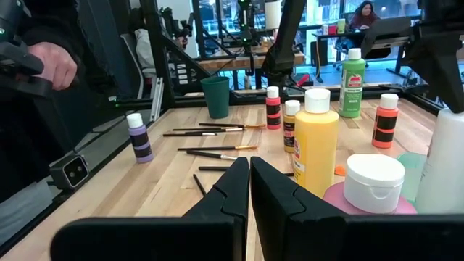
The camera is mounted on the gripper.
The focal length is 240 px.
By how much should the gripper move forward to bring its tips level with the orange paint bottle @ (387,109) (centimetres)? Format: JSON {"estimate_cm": 31.2}
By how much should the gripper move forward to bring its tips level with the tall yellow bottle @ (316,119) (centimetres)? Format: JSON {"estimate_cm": 15.1}
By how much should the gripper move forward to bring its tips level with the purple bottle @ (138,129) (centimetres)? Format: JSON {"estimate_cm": 33.2}
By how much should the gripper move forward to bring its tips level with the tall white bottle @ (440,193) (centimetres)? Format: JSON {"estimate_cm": 11.3}
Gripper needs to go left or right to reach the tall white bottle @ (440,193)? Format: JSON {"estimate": "right"}
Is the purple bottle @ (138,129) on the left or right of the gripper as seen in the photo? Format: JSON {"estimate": "left"}
